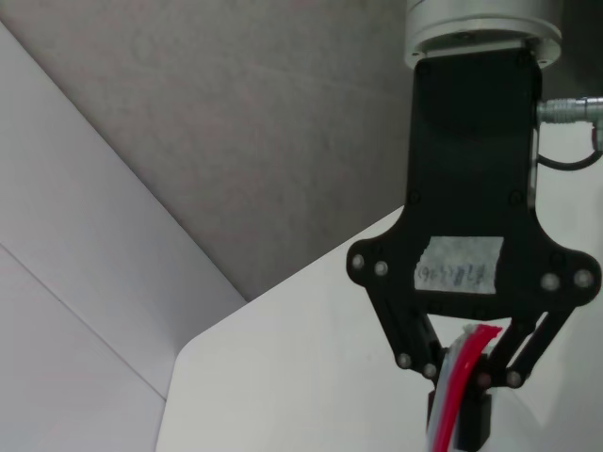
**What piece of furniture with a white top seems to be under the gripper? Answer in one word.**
Table

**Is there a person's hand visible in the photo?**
No, there's no hand in view.

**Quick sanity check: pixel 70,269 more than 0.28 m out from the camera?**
yes

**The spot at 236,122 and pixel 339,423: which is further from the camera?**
spot at 236,122

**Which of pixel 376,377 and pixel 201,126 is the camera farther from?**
pixel 201,126

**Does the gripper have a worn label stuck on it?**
Yes, a pale scuffed one.

